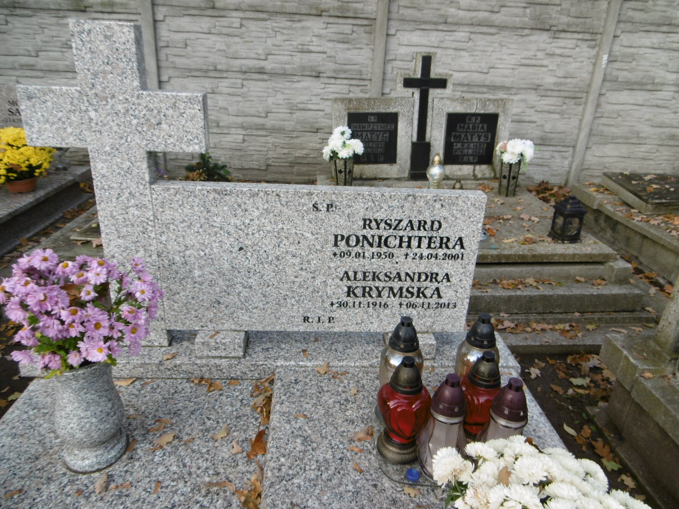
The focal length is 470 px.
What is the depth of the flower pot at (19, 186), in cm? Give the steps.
Edges: (6, 186), (36, 181)
True span ≈ 25.6 cm
Apparent span = √((36 - 6)² + (186 - 181)²) = 30 px
Distance from the camera = focal length · true span / apparent span = 470 · 25.6 / 30 = 401.1 cm
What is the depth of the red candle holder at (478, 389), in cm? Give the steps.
Edges: (476, 359), (476, 436)
True span ≈ 22.2 cm
Apparent span = 436 - 359 = 77 px
Distance from the camera = focal length · true span / apparent span = 470 · 22.2 / 77 = 135.5 cm
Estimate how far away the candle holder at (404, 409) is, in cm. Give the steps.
Edges: (405, 356), (403, 464)
True span ≈ 26.0 cm
Apparent span = √((405 - 403)² + (464 - 356)²) = 108 px
Distance from the camera = focal length · true span / apparent span = 470 · 26.0 / 108 = 113.1 cm
